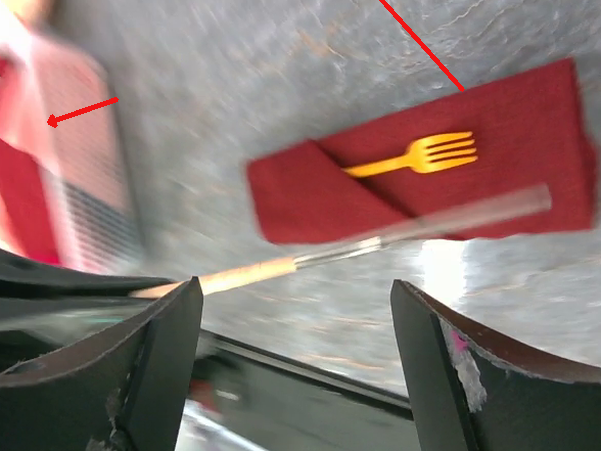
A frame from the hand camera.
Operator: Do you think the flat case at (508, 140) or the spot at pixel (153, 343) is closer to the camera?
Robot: the spot at pixel (153, 343)
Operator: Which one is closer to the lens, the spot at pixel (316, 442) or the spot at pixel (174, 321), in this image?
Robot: the spot at pixel (174, 321)
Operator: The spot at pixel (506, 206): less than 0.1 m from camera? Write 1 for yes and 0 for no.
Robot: 0
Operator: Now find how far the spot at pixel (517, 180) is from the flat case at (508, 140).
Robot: approximately 0.024 m
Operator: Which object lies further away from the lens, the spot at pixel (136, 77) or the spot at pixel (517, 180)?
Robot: the spot at pixel (136, 77)
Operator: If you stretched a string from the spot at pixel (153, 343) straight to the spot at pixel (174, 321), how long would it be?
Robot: approximately 0.017 m
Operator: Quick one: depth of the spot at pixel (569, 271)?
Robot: approximately 0.254 m
